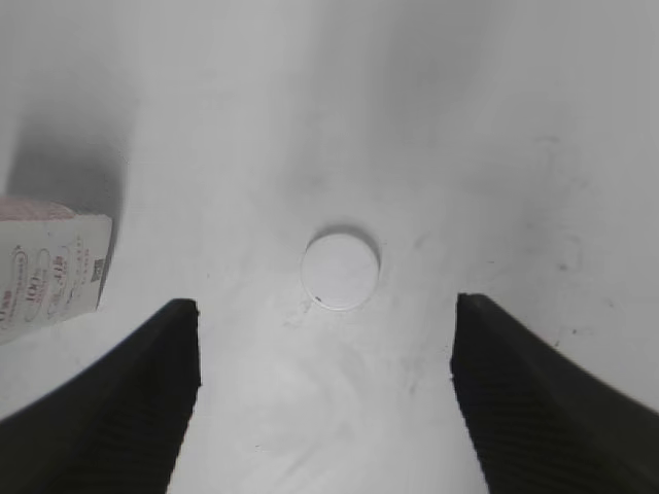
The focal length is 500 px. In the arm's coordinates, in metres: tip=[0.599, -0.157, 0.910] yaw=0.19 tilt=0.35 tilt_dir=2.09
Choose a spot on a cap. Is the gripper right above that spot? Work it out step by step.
Cap: pixel (341, 272)
Where the gripper would land: (352, 253)
Gap right in the picture ≈ -0.005 m
Gap up in the picture ≈ -0.010 m
Picture right, in the arm's axes = (cos(yaw), sin(yaw)) = (cos(0.19), sin(0.19)) = (0.982, 0.189)
Picture up, in the arm's axes = (-sin(yaw), cos(yaw)) = (-0.189, 0.982)
Move = gap right × picture right + gap up × picture up = -0.005 × (0.982, 0.189) + (-0.010) × (-0.189, 0.982) = (-0.003, -0.011) m
Goal = tip + move = (0.599, -0.157) + (-0.003, -0.011) = (0.596, -0.168) m
Length of the move = √((-0.003)² + (-0.011)²) = 0.011 m
Lined up (within 0.02 m)? 0.011 < 0.02, so yes
